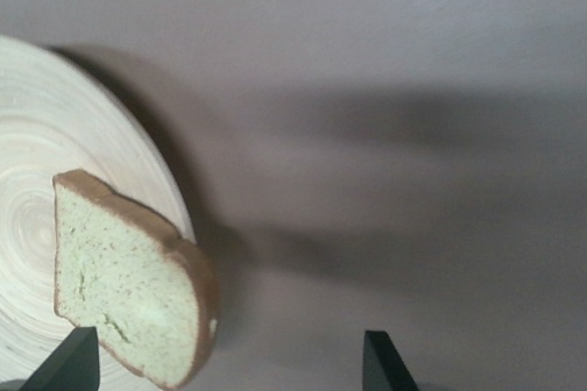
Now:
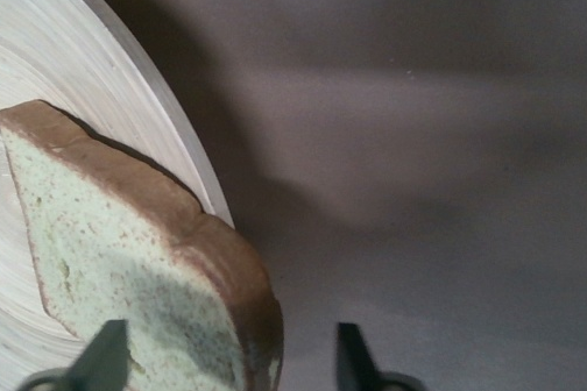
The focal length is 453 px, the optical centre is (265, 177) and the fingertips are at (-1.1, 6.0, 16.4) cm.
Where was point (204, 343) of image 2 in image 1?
[176, 310]
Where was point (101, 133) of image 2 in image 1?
[120, 192]
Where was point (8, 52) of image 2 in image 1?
[66, 140]
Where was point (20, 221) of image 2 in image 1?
[44, 248]
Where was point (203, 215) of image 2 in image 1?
[181, 239]
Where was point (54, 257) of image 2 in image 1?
[75, 269]
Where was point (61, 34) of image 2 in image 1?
[107, 136]
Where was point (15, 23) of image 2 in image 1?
[77, 126]
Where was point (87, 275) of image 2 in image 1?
[101, 278]
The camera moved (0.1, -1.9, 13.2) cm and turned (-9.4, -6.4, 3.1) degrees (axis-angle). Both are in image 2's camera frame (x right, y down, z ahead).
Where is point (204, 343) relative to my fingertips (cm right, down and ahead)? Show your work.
Match in image 1: (176, 310)
Lens distortion: small
With the camera's turn undone = (176, 310) rotated by (9.4, 6.4, -3.1) degrees = (235, 234)
Disparity in y = 234 − 343 = -109 px
Pixels from centre = 234 − 177 = 57 px
Depth = (focal length × move down − pixels from centre × move ahead) / disparity = (453 × (-1.9) − 57 × 13.2) / (-109) = (-860.7 − 752.4) / (-109) = -1613.1 / (-109) = 14.8 cm
Right of the camera = (x − centre x) × depth / focal length = (204 − 265) × 14.8 / 453 = -2.0 cm
Down from the camera = (y − centre y) × depth / focal length = (343 − 177) × 14.8 / 453 = 5.4 cm
Offset = (right, down, depth) − fingertips = (-2.0, 5.4, 14.8) − (-1.1, 6.0, 16.4) = (-0.9, -0.6, -1.6) cm
Between the fingers? yes
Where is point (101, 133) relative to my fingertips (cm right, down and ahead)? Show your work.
Match in image 1: (120, 192)
Lens distortion: small
With the camera's turn undone = (120, 192) rotated by (9.4, 6.4, -3.1) degrees = (172, 124)
Disparity in x = 172 − 101 = 71 px
Pixels from centre = 172 − 265 = -93 px
Depth = (focal length × move right − pixels from centre × move ahead) / disparity = (453 × 0.1 − (-93) × 13.2) / 71 = (45.3 − (-1227.6)) / 71 = 1272.9 / 71 = 17.9 cm
Right of the camera = (x − centre x) × depth / focal length = (101 − 265) × 17.9 / 453 = -6.5 cm
Down from the camera = (y − centre y) × depth / focal length = (133 − 177) × 17.9 / 453 = -1.7 cm
Offset = (right, down, depth) − fingertips = (-6.5, -1.7, 17.9) − (-1.1, 6.0, 16.4) = (-5.4, -7.7, 1.5) cm
Between the fingers? no
